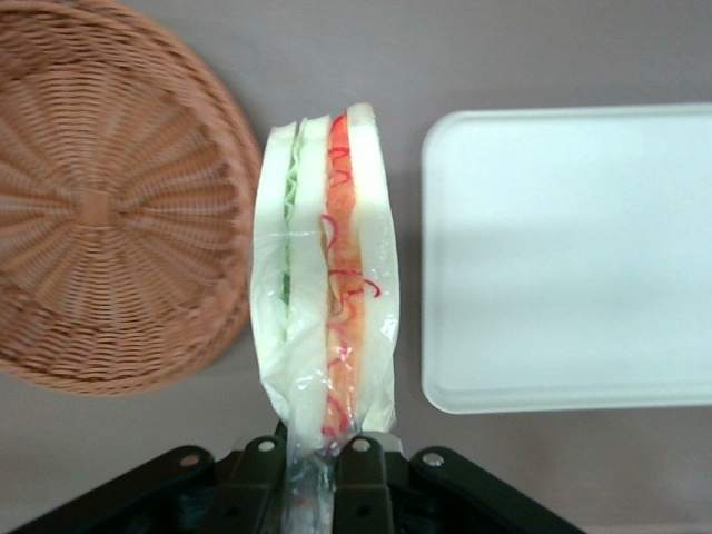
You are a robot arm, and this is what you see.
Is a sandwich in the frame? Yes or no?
Yes.
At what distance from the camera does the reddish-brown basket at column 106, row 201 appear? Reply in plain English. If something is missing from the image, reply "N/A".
The distance between the lens and the reddish-brown basket at column 106, row 201 is 34.6 cm.
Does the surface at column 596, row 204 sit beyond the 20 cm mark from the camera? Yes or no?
Yes.
